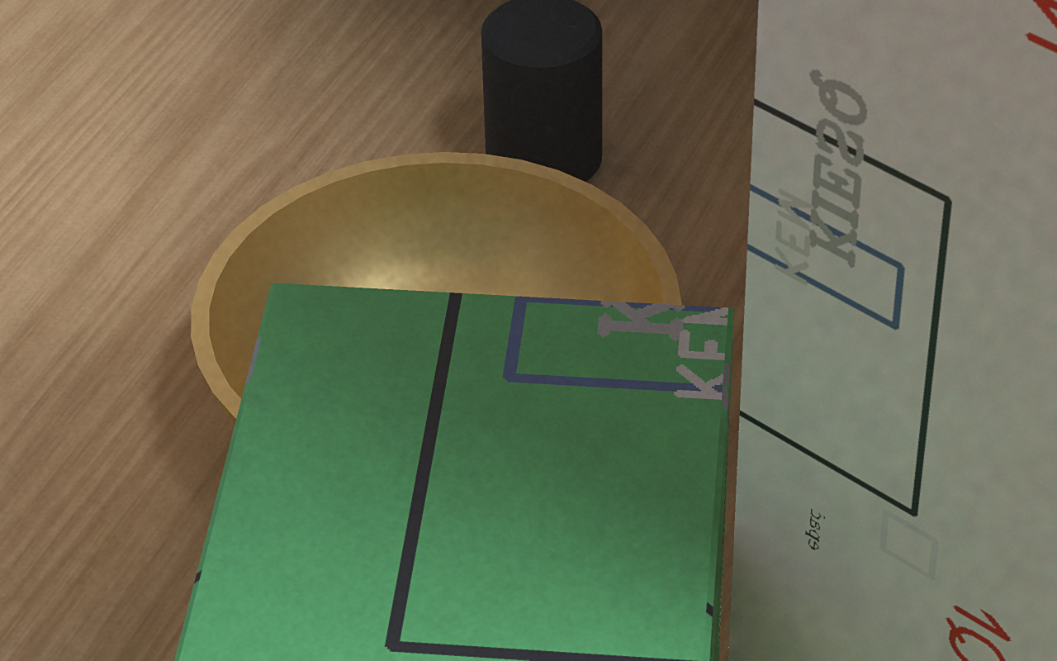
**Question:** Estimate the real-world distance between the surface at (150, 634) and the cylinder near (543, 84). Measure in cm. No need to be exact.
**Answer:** 13

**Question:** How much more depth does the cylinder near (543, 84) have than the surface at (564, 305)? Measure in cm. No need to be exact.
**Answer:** 12

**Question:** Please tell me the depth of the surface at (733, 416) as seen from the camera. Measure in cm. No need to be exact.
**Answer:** 47

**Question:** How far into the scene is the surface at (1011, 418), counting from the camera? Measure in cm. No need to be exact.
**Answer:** 30

